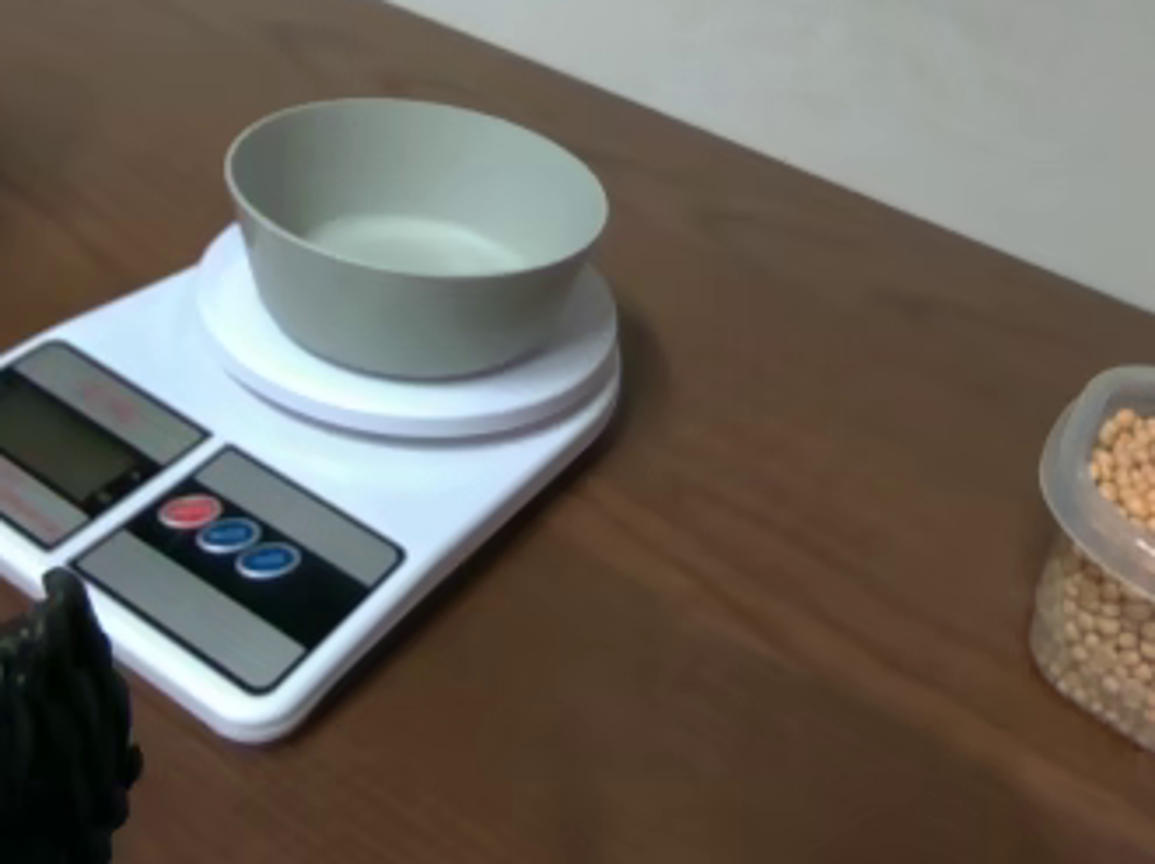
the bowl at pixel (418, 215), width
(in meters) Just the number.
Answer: 0.110
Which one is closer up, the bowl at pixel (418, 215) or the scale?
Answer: scale
